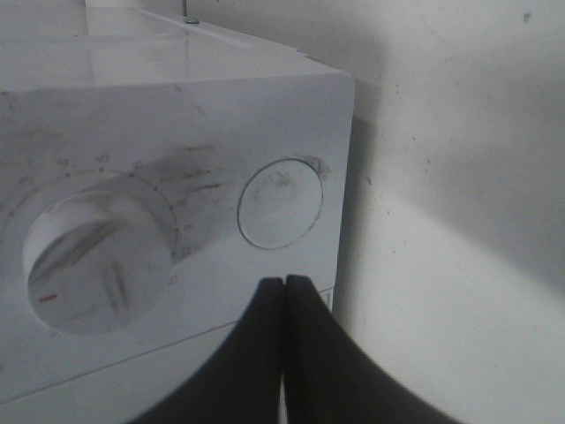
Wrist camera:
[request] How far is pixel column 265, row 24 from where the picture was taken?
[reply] about 24.2cm
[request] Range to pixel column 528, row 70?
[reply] about 12.0cm
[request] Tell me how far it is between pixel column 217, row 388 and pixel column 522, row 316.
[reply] about 10.6cm
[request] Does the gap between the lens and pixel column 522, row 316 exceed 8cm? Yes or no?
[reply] yes
